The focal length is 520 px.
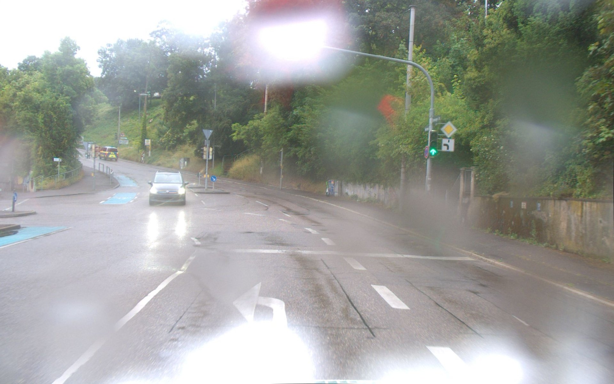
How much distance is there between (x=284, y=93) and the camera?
1646 inches

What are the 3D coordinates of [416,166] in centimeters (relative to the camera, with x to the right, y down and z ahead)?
(468, -95, 2316)

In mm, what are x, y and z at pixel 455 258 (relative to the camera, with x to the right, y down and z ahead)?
(3332, 1535, 11953)

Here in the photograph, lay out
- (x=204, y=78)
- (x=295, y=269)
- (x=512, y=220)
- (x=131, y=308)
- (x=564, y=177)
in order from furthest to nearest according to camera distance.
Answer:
1. (x=204, y=78)
2. (x=512, y=220)
3. (x=564, y=177)
4. (x=295, y=269)
5. (x=131, y=308)

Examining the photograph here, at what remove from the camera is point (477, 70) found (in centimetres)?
1889

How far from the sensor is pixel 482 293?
8043 millimetres

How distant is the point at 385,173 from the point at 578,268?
1827 cm

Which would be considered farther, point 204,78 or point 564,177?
point 204,78

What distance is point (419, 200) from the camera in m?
23.7

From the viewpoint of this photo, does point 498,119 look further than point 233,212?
No

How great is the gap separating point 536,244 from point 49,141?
37469mm

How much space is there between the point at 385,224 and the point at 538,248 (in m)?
7.24

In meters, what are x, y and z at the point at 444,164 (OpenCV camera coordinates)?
(5.65, -0.98, 21.96)

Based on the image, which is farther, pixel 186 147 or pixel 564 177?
pixel 186 147

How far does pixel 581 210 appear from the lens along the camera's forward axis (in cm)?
1232

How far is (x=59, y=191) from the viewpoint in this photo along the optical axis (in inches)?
1405

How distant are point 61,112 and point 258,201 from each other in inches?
812

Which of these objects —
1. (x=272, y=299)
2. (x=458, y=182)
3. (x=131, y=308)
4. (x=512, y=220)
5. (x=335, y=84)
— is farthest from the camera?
(x=335, y=84)

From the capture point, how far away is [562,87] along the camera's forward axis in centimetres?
1311

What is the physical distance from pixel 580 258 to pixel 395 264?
4517 millimetres

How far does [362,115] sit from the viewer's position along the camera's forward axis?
28.4 meters

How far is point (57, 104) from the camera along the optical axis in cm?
4089

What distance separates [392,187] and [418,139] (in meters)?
6.16
